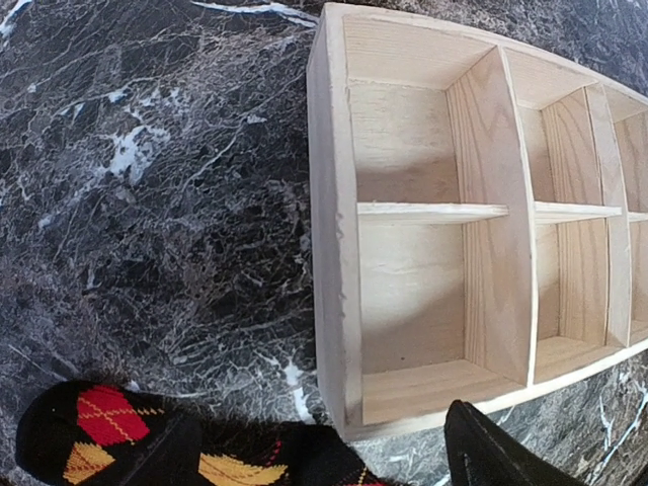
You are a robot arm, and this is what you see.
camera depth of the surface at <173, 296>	15 centimetres
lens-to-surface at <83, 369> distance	14 centimetres
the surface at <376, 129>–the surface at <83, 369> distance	19 centimetres
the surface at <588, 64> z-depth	20 centimetres
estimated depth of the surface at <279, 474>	14 centimetres
